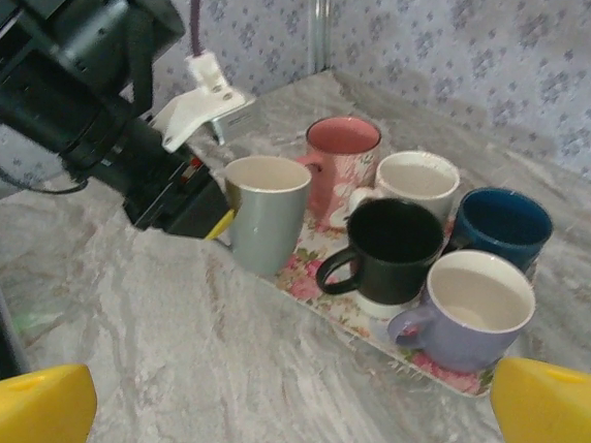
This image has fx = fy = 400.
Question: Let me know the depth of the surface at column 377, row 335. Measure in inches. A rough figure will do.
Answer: The estimated depth of the surface at column 377, row 335 from the camera is 16 in.

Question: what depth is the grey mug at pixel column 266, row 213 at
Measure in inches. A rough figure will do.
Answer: The distance from the camera to the grey mug at pixel column 266, row 213 is 14 in.

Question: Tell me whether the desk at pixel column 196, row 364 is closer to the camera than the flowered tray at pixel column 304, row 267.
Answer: Yes.

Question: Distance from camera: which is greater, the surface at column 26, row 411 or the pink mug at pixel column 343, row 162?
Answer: Comparing how far the surface at column 26, row 411 and the pink mug at pixel column 343, row 162 are from the camera, the farther is the pink mug at pixel column 343, row 162.

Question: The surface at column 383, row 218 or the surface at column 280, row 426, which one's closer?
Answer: Checking the surface at column 280, row 426 against the surface at column 383, row 218, the one with less depth is the surface at column 280, row 426.

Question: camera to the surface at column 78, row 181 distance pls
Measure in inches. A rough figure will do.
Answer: The picture puts the surface at column 78, row 181 at a depth of 11 in.

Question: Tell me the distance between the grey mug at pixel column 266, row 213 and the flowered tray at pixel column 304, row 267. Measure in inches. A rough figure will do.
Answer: A straight line from the grey mug at pixel column 266, row 213 to the flowered tray at pixel column 304, row 267 would be 6 in long.

